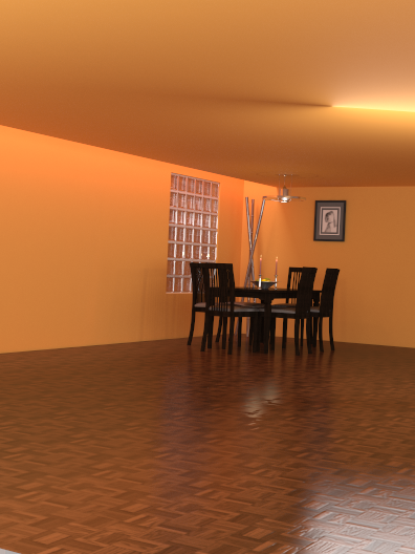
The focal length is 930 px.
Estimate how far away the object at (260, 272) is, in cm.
873.2
